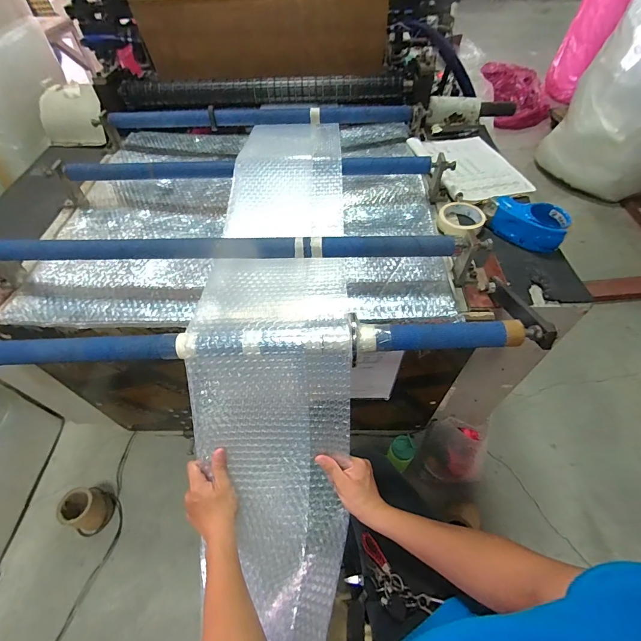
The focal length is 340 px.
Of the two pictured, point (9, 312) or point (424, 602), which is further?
point (9, 312)

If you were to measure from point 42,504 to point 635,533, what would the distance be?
185.3cm

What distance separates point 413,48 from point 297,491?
1.22 metres

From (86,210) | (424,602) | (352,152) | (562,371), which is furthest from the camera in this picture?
(562,371)

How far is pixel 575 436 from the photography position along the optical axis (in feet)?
3.96

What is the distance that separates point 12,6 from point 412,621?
1.78m

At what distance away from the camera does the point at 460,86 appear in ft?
3.56

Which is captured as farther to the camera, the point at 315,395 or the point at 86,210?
the point at 86,210

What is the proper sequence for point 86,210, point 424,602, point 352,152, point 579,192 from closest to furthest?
point 424,602, point 86,210, point 352,152, point 579,192

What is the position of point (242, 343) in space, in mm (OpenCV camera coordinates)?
(-108, 31, 472)

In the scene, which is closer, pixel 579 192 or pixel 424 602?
pixel 424 602

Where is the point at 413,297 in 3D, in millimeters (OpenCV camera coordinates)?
(168, -41, 617)

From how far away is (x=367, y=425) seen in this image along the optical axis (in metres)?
1.10

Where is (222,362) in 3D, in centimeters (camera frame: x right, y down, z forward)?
(-13.7, 5.9, 47.4)

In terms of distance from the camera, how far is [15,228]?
0.85 m

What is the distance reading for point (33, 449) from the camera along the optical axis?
1149 millimetres

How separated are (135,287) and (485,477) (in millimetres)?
1131

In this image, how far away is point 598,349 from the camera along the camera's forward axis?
1.35 m

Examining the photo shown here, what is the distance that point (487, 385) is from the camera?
867mm

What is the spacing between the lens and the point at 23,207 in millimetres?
857

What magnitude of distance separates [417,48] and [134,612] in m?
1.84

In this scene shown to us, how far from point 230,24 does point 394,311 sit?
1.04 m

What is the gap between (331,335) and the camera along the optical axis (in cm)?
47.2
